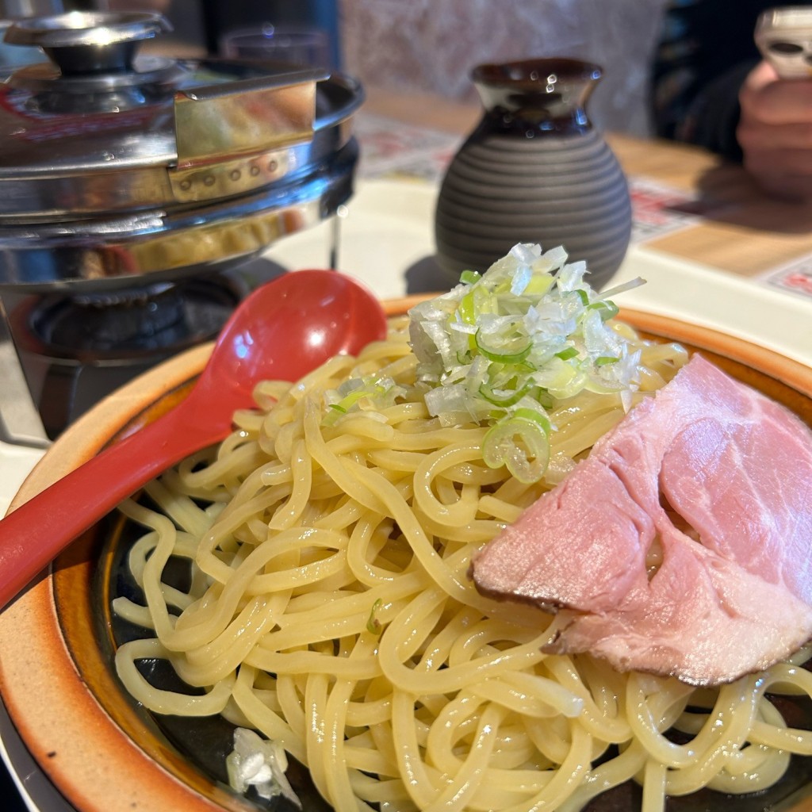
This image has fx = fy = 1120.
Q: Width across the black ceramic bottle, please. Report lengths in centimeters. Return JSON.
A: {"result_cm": 7.9}
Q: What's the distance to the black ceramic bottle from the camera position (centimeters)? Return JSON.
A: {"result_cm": 47.8}
